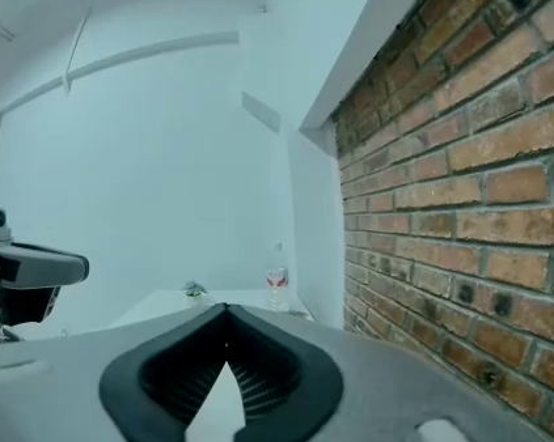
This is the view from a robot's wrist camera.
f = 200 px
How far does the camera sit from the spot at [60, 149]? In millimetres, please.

725 millimetres

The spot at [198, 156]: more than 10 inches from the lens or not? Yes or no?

Yes

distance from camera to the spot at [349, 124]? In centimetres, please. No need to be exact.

67 centimetres

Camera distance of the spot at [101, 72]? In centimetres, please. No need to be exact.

76 centimetres

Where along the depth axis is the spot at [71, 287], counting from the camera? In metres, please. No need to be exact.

0.75 metres

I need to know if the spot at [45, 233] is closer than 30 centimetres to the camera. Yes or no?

No

